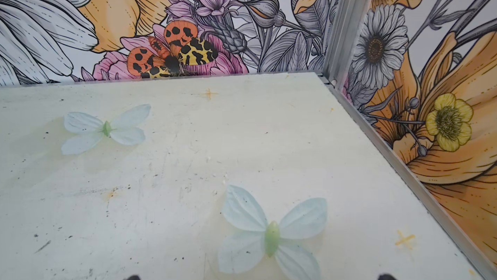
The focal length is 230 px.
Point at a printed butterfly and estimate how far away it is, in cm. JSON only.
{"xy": [160, 60], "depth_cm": 41.1}
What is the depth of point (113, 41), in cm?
37.3
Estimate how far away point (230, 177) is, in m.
0.256
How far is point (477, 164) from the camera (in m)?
0.264
